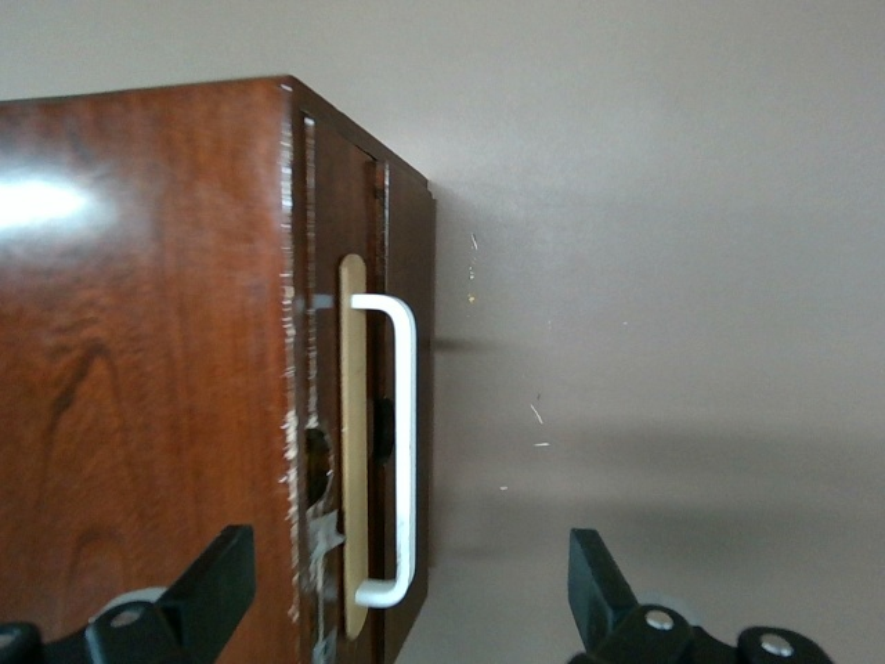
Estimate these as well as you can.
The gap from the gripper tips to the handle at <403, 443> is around 10.6 cm.
